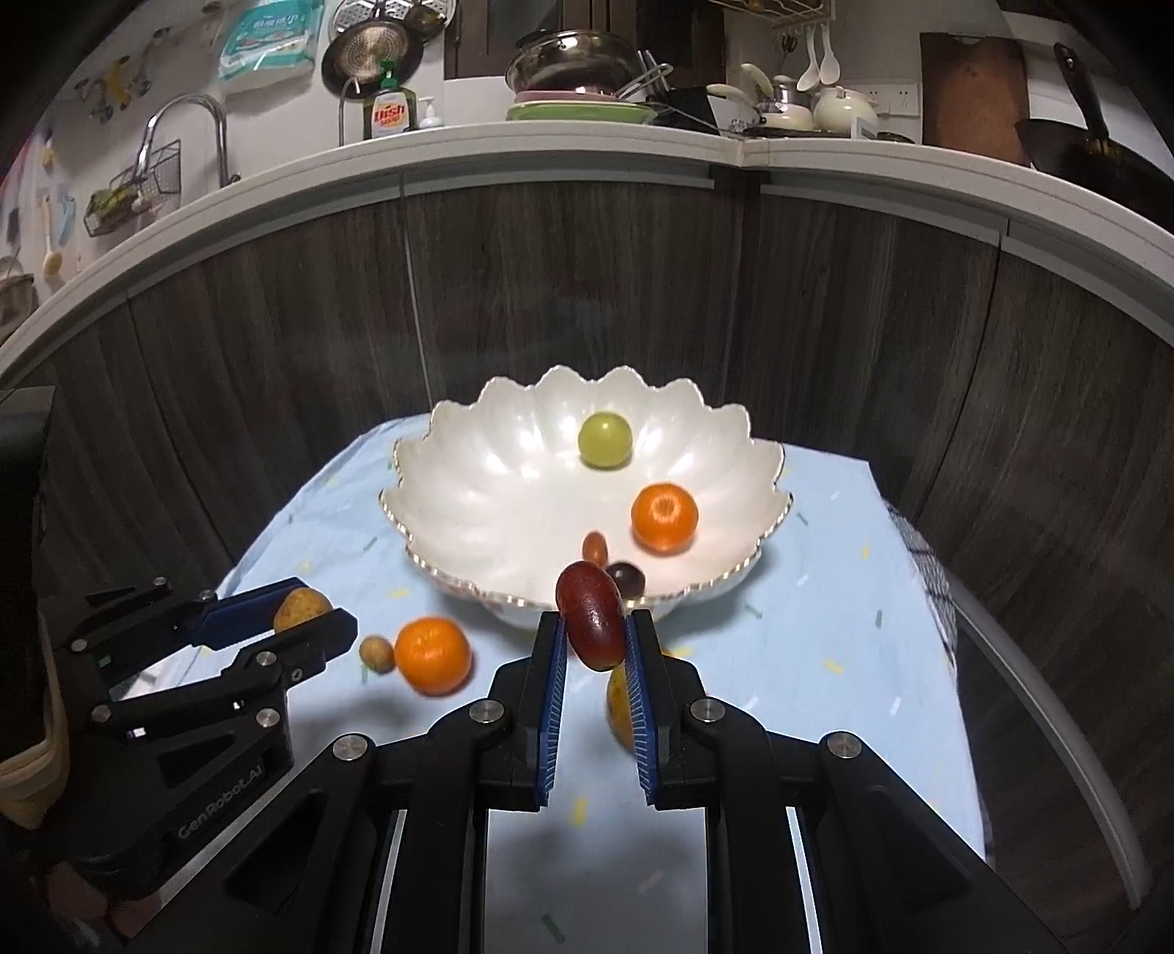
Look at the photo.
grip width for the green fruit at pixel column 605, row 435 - 4.6 centimetres
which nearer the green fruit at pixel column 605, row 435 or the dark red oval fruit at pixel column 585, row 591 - the dark red oval fruit
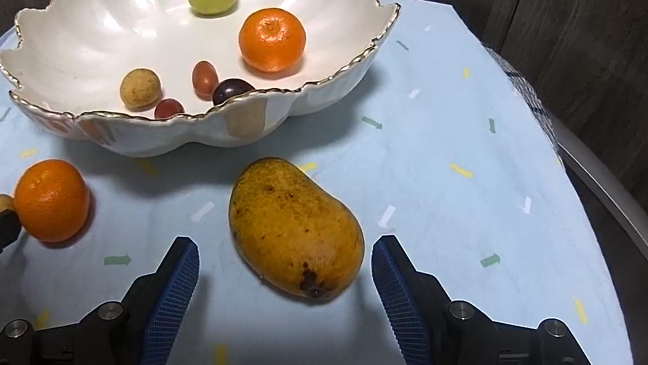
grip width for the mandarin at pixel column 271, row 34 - 4.5 centimetres
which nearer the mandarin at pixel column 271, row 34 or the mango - the mango
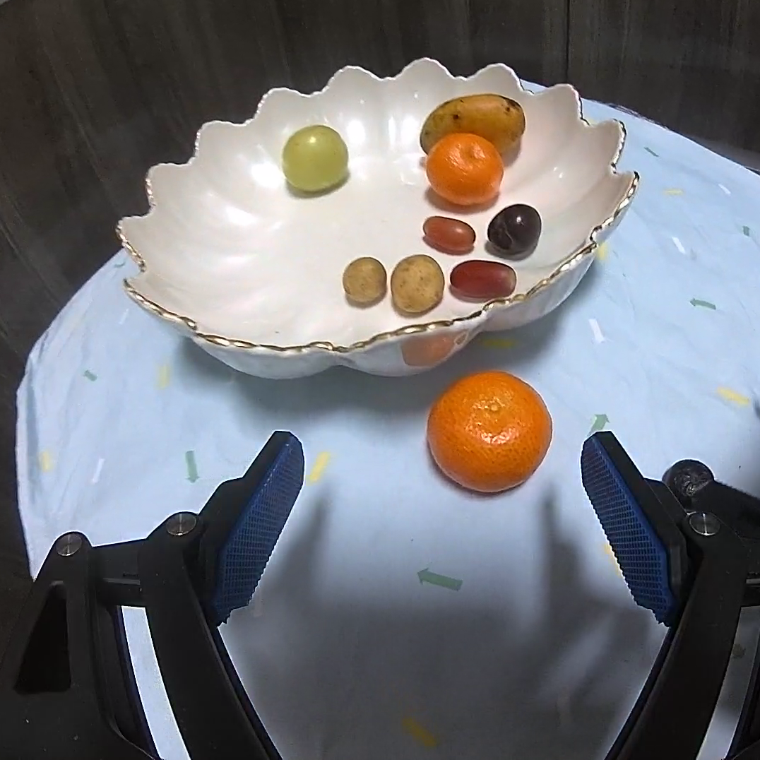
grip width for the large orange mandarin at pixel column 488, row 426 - 4.3 centimetres
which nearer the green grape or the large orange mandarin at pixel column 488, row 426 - the large orange mandarin
